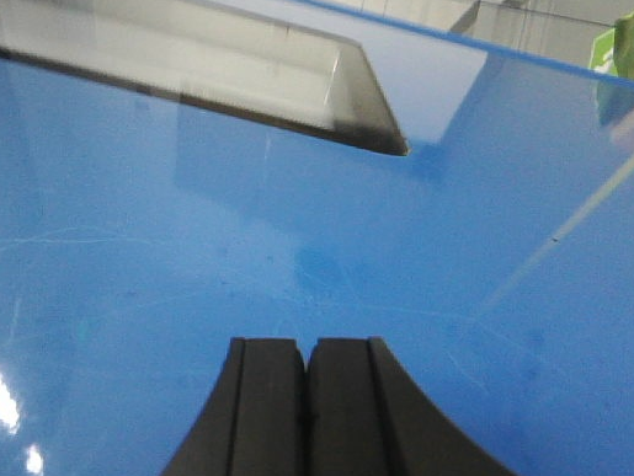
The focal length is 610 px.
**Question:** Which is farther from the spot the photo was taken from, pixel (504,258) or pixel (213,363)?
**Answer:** Pixel (504,258)

